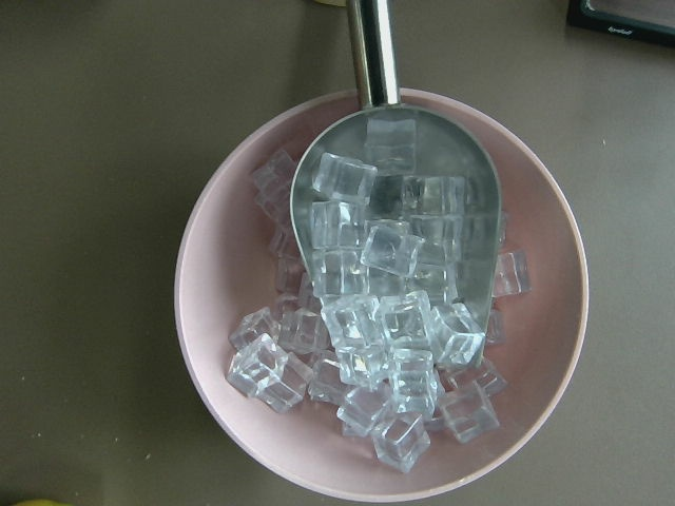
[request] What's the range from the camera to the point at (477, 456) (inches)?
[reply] 9.6 in
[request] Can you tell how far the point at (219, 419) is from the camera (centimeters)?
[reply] 22.9 cm
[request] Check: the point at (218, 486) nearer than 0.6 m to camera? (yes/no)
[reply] yes
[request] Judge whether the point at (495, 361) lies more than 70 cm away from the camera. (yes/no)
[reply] no
